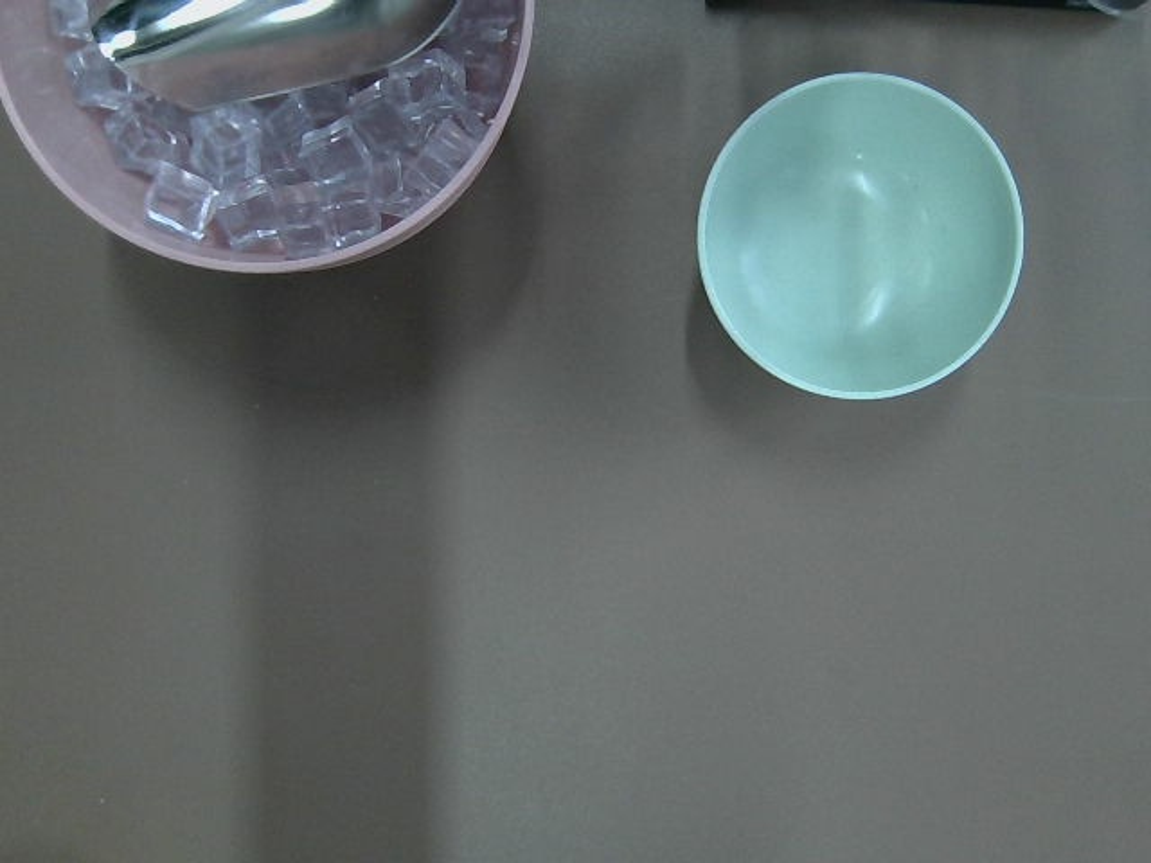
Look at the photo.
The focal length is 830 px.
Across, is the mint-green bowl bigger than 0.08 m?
yep

